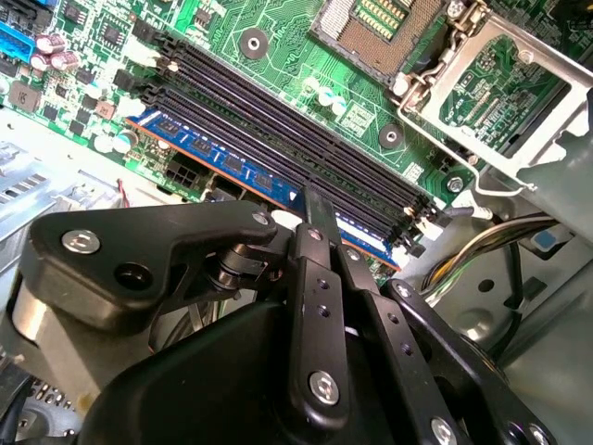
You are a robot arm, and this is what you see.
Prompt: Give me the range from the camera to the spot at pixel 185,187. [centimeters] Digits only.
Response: 18.2

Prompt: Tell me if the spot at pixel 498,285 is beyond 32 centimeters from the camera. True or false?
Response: false

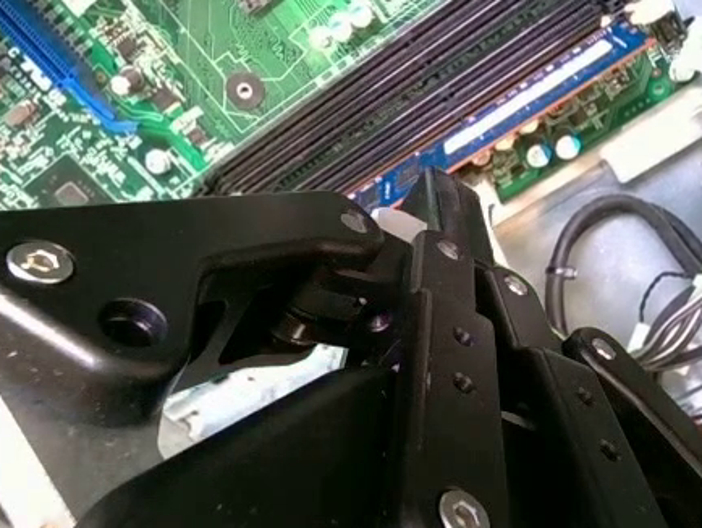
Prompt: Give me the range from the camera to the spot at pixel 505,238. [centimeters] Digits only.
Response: 23.7

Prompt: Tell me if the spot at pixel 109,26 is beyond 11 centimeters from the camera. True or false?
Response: true

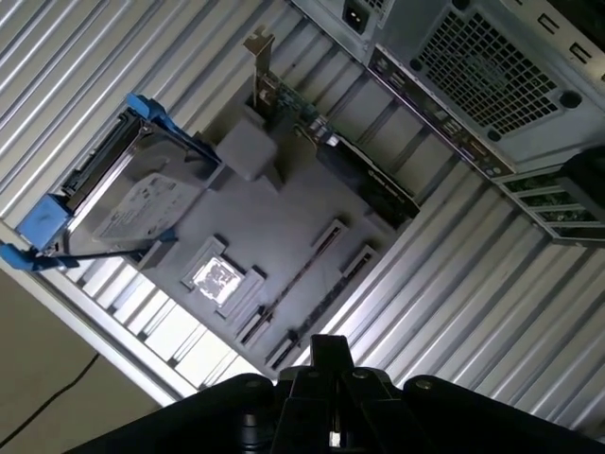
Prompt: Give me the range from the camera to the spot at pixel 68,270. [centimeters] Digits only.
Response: 36.1

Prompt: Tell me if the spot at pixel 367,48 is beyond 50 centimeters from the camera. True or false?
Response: false

